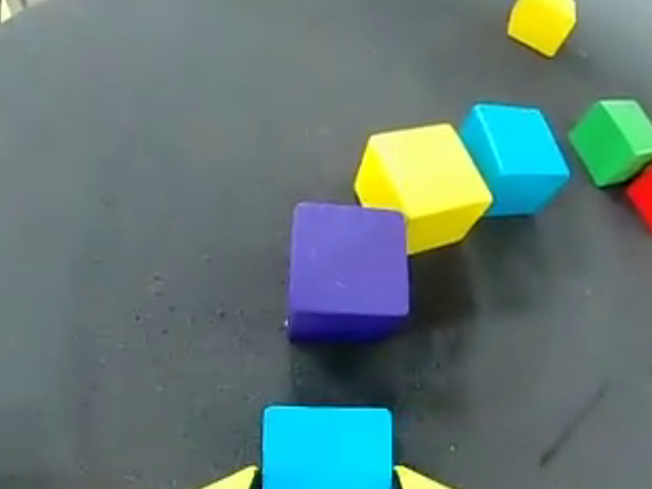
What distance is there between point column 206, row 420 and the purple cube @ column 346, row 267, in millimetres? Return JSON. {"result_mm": 60}
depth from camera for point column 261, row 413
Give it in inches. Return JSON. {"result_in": 4.8}
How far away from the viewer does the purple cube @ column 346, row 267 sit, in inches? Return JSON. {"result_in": 4.4}
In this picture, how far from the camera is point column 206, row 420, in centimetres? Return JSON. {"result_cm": 11.9}
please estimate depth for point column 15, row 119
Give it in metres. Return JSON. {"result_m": 0.160}
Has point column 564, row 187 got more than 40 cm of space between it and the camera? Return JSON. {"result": false}
